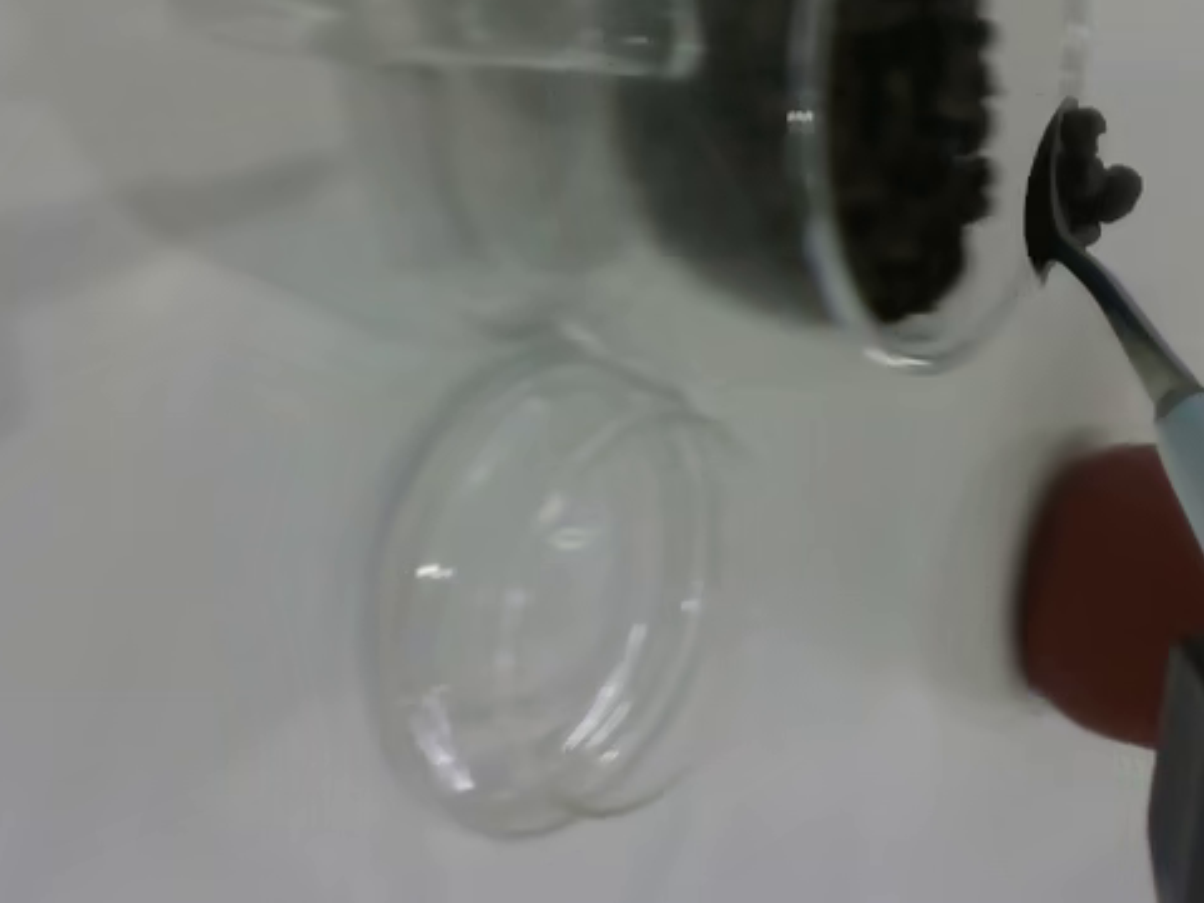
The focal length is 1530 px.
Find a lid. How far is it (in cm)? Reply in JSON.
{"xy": [551, 567], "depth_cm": 29.0}
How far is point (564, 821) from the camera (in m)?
0.304
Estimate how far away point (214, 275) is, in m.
0.222
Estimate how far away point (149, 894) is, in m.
0.227
